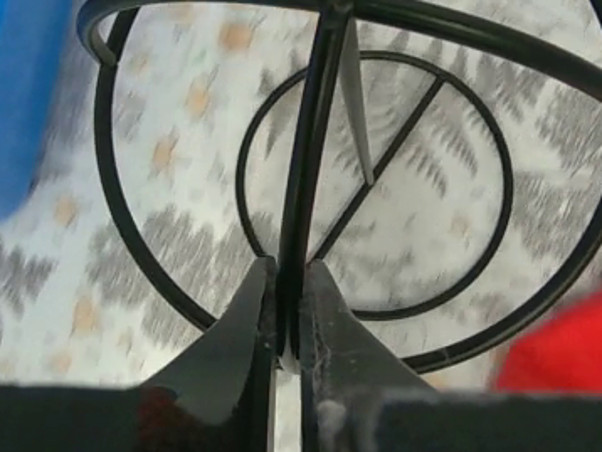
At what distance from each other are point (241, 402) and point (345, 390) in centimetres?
1.3

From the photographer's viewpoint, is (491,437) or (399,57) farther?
(399,57)

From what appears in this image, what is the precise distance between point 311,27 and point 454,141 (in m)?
0.101

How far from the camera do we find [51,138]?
1.198 ft

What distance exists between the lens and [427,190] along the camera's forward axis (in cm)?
34.8

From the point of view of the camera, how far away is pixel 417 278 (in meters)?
0.343

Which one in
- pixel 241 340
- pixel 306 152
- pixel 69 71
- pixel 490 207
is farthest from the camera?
pixel 69 71

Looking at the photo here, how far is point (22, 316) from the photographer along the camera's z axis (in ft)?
1.160

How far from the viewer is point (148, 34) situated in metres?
0.369

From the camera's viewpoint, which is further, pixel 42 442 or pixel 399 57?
pixel 399 57

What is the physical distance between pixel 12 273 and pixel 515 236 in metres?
0.269

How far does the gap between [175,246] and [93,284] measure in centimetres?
4.9

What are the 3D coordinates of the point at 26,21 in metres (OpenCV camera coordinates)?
(-0.126, -0.094, 0.295)

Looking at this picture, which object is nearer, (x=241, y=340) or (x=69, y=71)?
(x=241, y=340)

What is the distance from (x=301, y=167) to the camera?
122mm

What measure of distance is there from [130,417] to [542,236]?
33.5cm

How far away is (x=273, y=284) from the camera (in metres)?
0.128

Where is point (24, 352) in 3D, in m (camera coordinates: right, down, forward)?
(-0.147, 0.067, 0.351)

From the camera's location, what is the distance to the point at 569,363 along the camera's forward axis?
0.309 m

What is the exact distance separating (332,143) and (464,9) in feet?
0.347

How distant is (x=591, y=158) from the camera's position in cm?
34.4

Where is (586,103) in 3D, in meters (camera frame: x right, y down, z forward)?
(0.152, -0.066, 0.348)

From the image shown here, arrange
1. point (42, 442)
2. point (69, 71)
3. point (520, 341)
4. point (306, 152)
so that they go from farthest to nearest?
point (69, 71)
point (520, 341)
point (306, 152)
point (42, 442)
